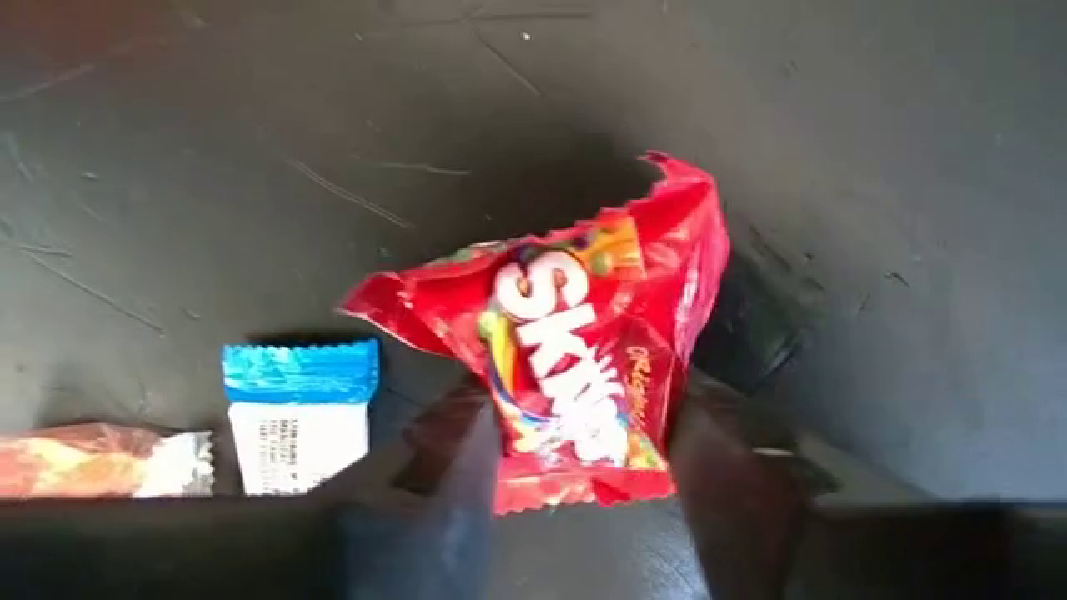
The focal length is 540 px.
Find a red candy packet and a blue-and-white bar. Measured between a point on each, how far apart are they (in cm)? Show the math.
Red candy packet: at (576, 334), depth: about 8.6 cm
Blue-and-white bar: at (297, 417), depth: about 11.7 cm
Offset in the image plane: about 6.1 cm
Depth offset = 11.7 - 8.6 = 3.1 cm
Distance = sqrt(offset in the image plane^2 + depth offset^2) = sqrt(6.1^2 + 3.1^2) = 6.8 cm
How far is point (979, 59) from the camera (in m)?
0.094
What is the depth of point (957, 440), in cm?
11.2
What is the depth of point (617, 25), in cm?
9.8
